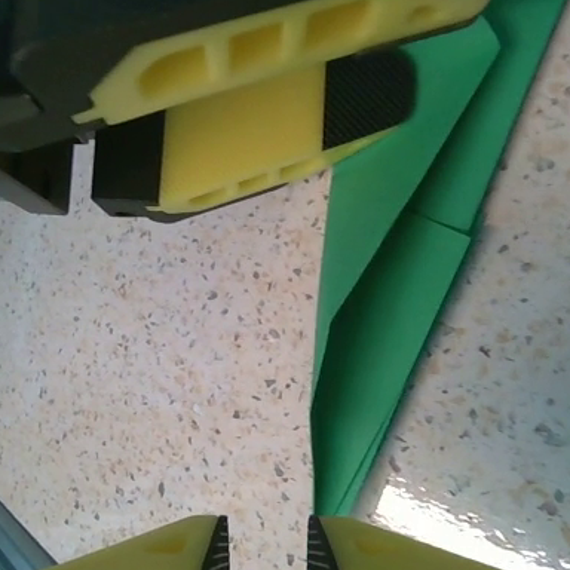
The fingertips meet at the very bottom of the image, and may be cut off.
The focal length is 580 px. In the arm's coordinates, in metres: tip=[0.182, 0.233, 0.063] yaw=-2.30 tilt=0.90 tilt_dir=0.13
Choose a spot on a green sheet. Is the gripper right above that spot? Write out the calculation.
Green sheet: at (404, 196)
Where the gripper would land: (442, 490)
Error right in the picture ≈ -0.003 m
Error up in the picture ≈ 0.069 m
Picture right, in the arm's axes = (cos(yaw), sin(yaw)) = (cos(-2.30), sin(-2.30)) = (-0.666, -0.746)
Picture up, in the arm's axes = (-sin(yaw), cos(yaw)) = (0.746, -0.666)
Move = error right * picture right + error up * picture up = -0.003 * (-0.666, -0.746) + 0.069 * (0.746, -0.666) = (0.053, -0.044) m
Goal = tip + move = (0.182, 0.233) + (0.053, -0.044) = (0.235, 0.189) m
Length of the move = sqrt(0.053^2 + (-0.044)^2) = 0.069 m
Lined up (within 0.02 m)? 0.069 >= 0.02, so no
